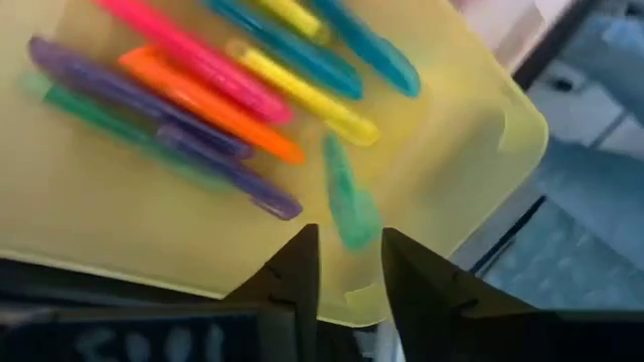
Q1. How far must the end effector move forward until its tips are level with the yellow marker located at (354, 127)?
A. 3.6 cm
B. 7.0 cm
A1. B

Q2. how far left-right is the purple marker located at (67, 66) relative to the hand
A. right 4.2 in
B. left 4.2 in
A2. B

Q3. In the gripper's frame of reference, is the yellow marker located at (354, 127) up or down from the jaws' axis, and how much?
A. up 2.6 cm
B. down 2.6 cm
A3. A

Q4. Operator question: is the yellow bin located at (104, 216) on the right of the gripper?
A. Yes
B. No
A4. B

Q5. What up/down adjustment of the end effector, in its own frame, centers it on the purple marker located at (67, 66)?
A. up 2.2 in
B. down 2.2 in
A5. A

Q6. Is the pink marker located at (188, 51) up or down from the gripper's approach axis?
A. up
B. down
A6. A

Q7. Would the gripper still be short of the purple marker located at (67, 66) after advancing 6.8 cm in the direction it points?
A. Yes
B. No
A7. B

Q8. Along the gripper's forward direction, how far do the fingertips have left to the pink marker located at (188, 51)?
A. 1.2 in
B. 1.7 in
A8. B

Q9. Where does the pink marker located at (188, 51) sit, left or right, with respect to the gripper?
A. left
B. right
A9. A

